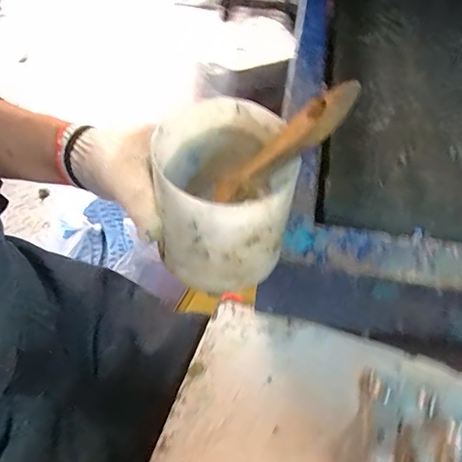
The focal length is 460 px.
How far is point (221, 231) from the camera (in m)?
0.258
